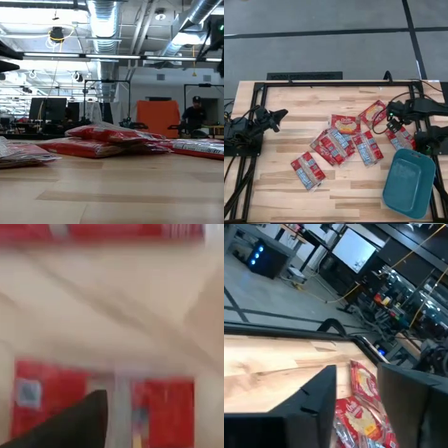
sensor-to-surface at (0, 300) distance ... 174 mm
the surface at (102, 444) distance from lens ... 96 mm
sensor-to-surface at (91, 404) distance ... 92 mm
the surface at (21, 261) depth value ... 172 mm
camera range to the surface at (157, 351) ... 178 mm
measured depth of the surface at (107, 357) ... 178 mm
